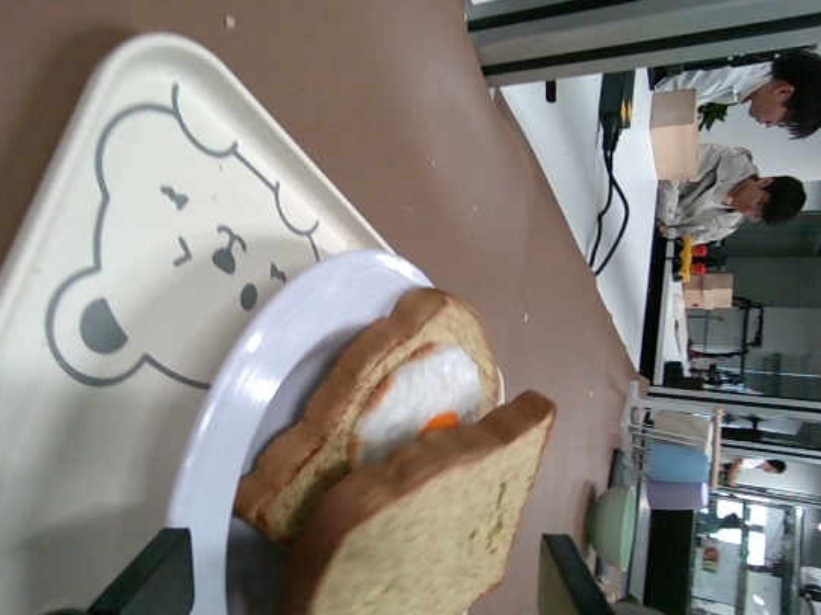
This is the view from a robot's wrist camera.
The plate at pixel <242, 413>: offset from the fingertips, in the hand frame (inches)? 1.6 in to the left, 1.5 in up and 1.0 in forward in the hand's frame.
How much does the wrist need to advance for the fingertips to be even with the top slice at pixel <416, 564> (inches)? 2.9 in along the approach axis.
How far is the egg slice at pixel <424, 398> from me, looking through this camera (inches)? Estimated at 10.2 in.
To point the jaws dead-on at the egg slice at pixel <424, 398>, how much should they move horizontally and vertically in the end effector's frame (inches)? Just 0.7 in to the right and 1.2 in up.
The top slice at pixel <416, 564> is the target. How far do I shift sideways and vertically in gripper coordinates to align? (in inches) The alignment correction needed for the top slice at pixel <416, 564> in the tool frame is 0.6 in to the right and 1.4 in down.
